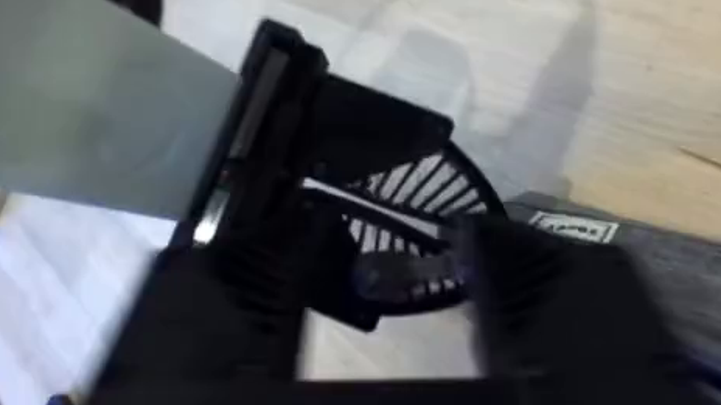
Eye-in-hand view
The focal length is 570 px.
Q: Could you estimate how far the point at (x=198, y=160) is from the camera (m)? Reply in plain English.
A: The range from the camera to the point at (x=198, y=160) is 0.196 metres.
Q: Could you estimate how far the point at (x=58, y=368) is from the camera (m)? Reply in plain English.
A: The range from the camera to the point at (x=58, y=368) is 0.529 metres.
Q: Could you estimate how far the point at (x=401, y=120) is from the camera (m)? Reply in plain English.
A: The range from the camera to the point at (x=401, y=120) is 0.212 metres.
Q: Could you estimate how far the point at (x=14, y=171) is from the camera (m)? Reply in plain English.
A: The range from the camera to the point at (x=14, y=171) is 0.150 metres.
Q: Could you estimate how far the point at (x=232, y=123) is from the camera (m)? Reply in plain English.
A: The range from the camera to the point at (x=232, y=123) is 0.200 metres.
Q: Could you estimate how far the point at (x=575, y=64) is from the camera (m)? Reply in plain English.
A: The range from the camera to the point at (x=575, y=64) is 0.307 metres.
